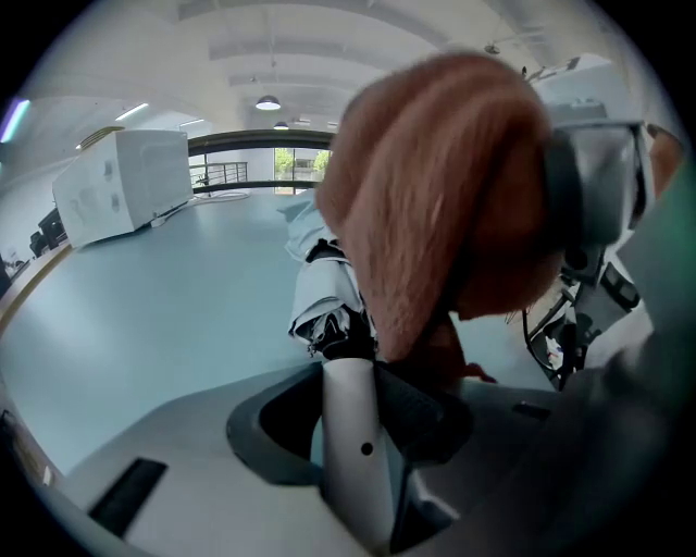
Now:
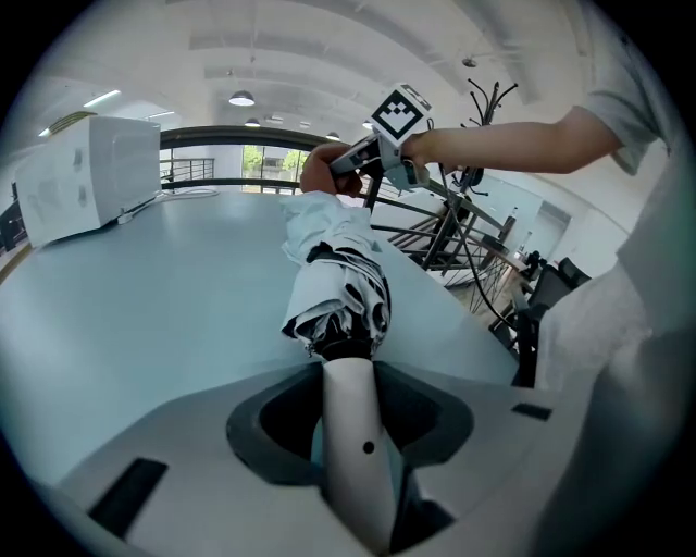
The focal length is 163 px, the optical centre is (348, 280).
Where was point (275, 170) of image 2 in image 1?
[307, 171]
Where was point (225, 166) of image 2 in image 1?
[258, 169]
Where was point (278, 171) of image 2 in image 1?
[310, 172]
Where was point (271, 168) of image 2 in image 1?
[302, 169]
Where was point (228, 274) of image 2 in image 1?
[253, 279]
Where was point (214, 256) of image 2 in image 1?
[241, 260]
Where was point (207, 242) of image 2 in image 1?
[235, 245]
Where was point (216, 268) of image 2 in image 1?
[242, 272]
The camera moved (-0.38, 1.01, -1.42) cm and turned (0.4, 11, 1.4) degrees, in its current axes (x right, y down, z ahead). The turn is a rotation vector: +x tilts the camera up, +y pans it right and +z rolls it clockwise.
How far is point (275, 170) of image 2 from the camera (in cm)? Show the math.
Same point in image 1: (307, 171)
Lens distortion: too large to triangulate
Depth by eye ~ 455.7 cm
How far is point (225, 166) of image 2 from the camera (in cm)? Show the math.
Same point in image 1: (258, 169)
Lens distortion: too large to triangulate
Depth by eye ~ 405.1 cm
